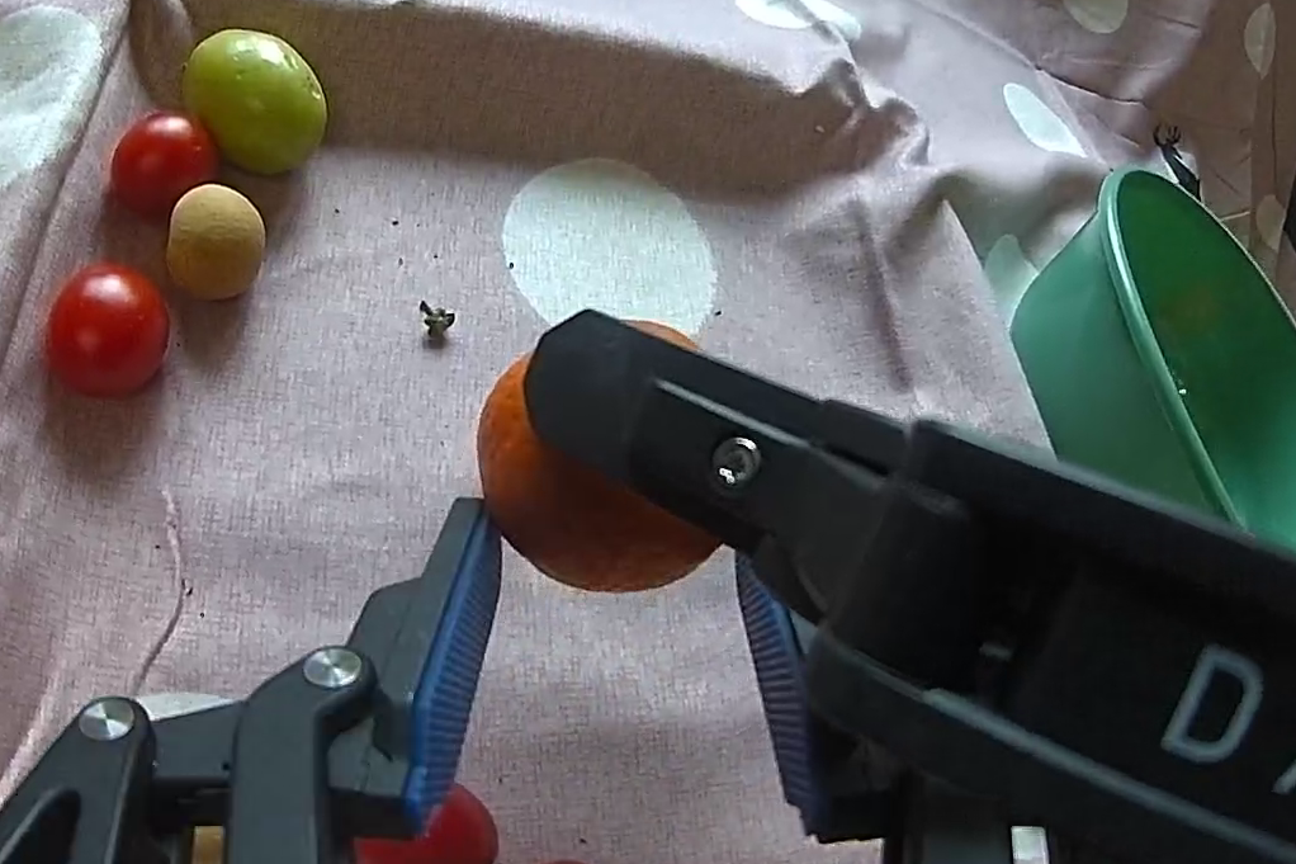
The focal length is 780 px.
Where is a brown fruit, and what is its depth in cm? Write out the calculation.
Pixel: (595, 536)
Endpoints: (481, 413), (657, 586)
Size in the image = √((657 - 481)² + (586 - 413)²) = 247 px
Real size ≈ 3.6 cm
Depth = focal length × real size / size in the image = 780 × 3.6 / 247 = 11.4 cm
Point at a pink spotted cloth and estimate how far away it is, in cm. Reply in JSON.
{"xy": [785, 3], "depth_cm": 31.8}
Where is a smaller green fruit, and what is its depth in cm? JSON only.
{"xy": [249, 83], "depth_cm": 17.6}
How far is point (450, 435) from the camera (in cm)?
17.9
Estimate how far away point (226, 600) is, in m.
0.137
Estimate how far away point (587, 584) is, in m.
0.110
